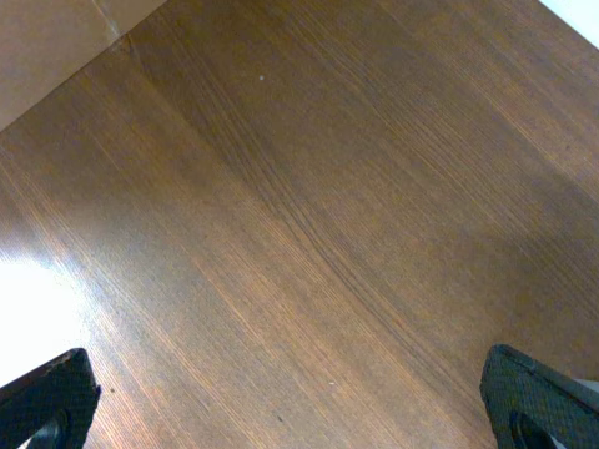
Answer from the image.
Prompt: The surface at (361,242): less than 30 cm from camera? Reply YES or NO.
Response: NO

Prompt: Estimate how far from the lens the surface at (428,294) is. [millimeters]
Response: Its depth is about 438 mm.

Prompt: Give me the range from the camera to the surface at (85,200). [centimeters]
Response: I'd say 46.9 cm.

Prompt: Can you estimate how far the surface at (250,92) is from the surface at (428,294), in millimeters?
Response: That's roughly 313 mm.

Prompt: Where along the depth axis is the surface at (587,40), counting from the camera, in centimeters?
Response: Roughly 49.2 cm.

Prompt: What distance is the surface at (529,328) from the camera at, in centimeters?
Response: It's about 42.8 cm away.

